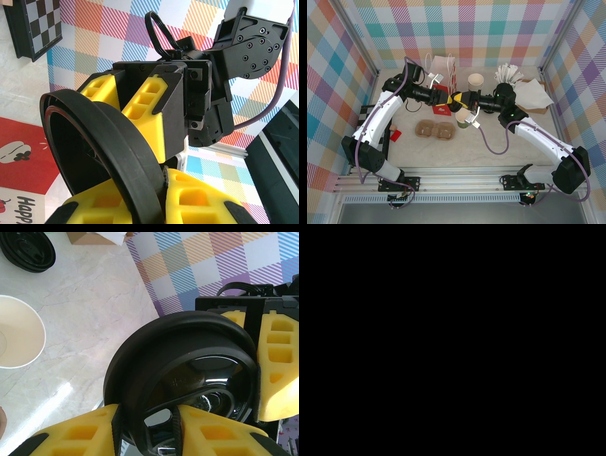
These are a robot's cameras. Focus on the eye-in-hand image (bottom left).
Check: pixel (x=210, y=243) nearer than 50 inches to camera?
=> Yes.
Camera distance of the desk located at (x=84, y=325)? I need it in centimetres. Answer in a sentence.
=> The distance from the camera to the desk located at (x=84, y=325) is 44.4 centimetres.
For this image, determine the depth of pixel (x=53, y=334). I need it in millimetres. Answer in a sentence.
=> Pixel (x=53, y=334) lies at roughly 378 millimetres from the camera.
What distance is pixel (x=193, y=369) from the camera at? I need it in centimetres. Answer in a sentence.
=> Seen from the camera, pixel (x=193, y=369) lies at a depth of 8.2 centimetres.
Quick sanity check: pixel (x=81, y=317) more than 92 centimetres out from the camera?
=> No.
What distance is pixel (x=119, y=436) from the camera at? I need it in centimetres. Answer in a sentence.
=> The distance between the lens and pixel (x=119, y=436) is 8.1 centimetres.
